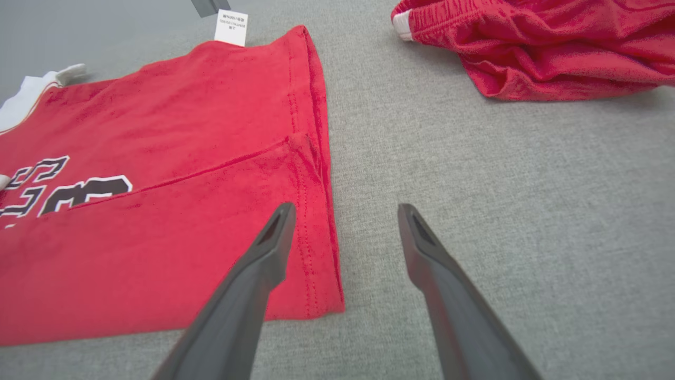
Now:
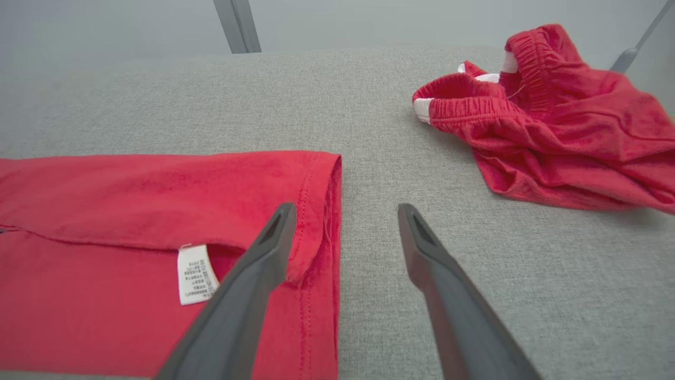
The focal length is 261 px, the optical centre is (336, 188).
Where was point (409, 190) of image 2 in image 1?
[399, 111]
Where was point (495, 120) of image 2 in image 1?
[479, 17]
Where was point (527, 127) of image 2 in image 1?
[513, 18]
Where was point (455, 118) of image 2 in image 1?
[436, 25]
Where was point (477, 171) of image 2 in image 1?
[468, 80]
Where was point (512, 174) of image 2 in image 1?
[503, 73]
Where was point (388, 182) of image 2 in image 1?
[377, 107]
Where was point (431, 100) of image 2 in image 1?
[409, 12]
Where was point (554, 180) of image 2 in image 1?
[548, 72]
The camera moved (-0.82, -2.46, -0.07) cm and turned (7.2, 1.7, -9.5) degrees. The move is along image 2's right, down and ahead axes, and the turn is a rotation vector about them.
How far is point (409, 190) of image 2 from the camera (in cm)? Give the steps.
Same point in image 1: (399, 111)
Lens distortion: small
With the camera's turn undone = (399, 111) rotated by (-7.2, -1.7, 9.5) degrees = (398, 156)
Shift in y = 156 - 190 = -34 px
Pixels from centre = 156 - 188 = -32 px
Depth = (focal length · move down - pixels from centre · move ahead) / shift = (261 · (-2.46) - (-32) · (-0.07)) / (-34) = (-642.06 - 2.24) / (-34) = -644.3 / (-34) = 18.9 cm
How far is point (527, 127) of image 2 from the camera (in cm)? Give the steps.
Same point in image 1: (513, 18)
Lens distortion: too large to triangulate
Depth ≈ 16.9 cm
